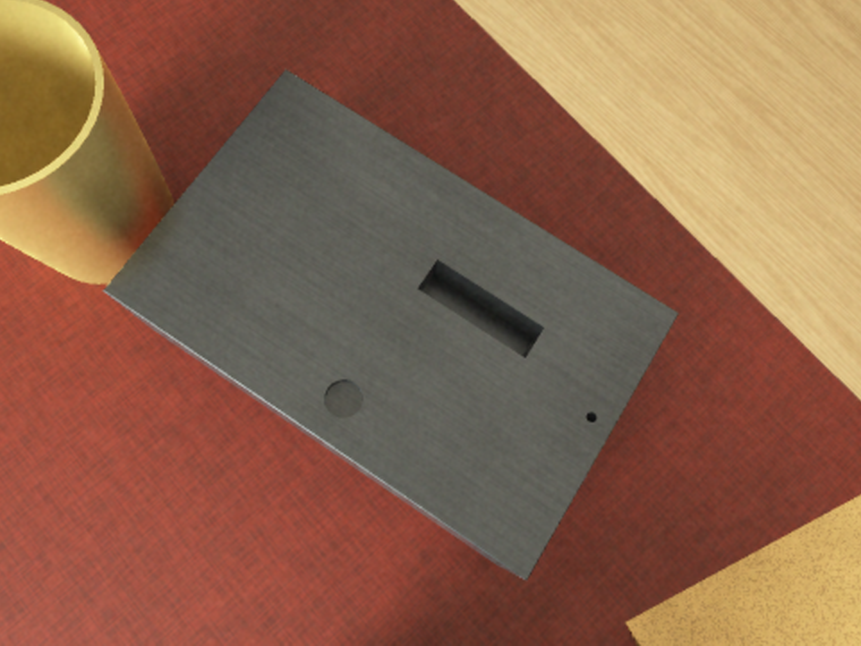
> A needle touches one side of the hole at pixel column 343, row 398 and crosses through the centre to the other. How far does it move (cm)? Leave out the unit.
1.5
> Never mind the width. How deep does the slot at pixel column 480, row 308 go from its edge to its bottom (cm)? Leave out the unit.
2.0
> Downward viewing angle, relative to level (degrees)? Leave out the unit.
76
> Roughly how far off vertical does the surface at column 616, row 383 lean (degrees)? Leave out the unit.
90
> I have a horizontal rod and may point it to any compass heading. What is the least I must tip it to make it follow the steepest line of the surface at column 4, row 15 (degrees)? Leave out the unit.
89
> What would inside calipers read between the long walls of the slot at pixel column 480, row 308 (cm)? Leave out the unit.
1.5
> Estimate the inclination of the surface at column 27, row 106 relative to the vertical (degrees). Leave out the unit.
3
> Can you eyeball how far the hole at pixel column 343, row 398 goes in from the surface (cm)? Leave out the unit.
0.6
